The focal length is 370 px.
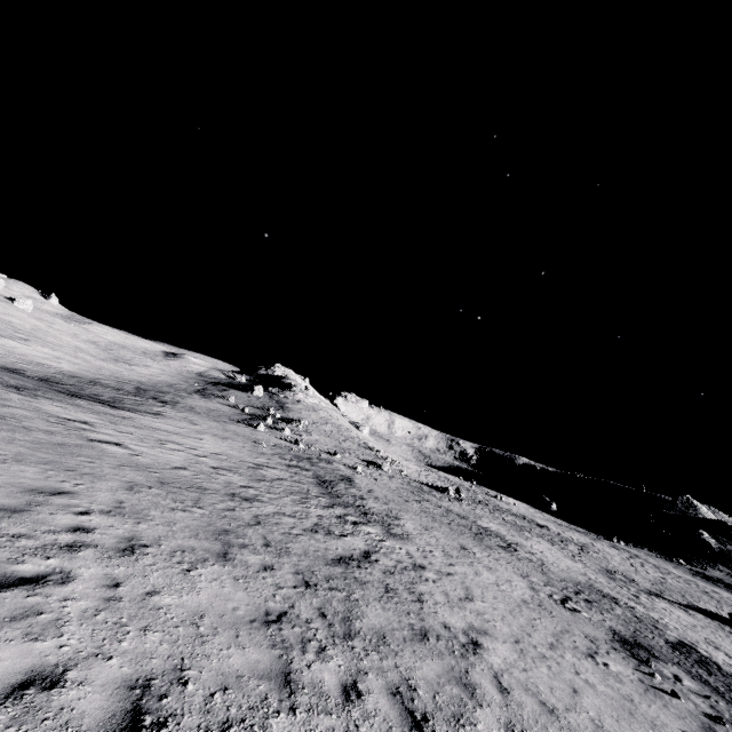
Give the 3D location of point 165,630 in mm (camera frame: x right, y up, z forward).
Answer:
(-2905, -3832, 5297)

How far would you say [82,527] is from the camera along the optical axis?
7.27m

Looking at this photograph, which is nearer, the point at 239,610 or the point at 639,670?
the point at 239,610

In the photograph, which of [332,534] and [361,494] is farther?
[361,494]

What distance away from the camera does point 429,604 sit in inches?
441

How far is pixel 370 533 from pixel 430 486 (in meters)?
44.8

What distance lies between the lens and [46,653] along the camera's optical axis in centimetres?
408

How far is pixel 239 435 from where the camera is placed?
40062 millimetres

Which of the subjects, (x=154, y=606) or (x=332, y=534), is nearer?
(x=154, y=606)

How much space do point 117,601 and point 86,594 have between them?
430 millimetres

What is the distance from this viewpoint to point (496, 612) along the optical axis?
1301 centimetres

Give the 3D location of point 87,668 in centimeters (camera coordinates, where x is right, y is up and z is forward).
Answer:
(-313, -340, 411)

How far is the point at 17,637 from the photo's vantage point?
4.14 metres

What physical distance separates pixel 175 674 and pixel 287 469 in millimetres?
23821

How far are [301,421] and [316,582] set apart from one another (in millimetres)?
64163

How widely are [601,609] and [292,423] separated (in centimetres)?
5921

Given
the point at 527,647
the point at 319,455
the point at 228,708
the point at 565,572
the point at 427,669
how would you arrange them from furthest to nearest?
1. the point at 319,455
2. the point at 565,572
3. the point at 527,647
4. the point at 427,669
5. the point at 228,708

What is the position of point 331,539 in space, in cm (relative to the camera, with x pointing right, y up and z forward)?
(-134, -665, 1404)

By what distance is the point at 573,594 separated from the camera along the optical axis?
819 inches

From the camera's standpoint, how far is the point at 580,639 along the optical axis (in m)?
13.4

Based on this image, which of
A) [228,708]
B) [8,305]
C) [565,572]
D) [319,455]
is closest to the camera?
[228,708]

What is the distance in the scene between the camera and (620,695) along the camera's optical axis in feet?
32.4

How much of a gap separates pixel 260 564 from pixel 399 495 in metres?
29.7
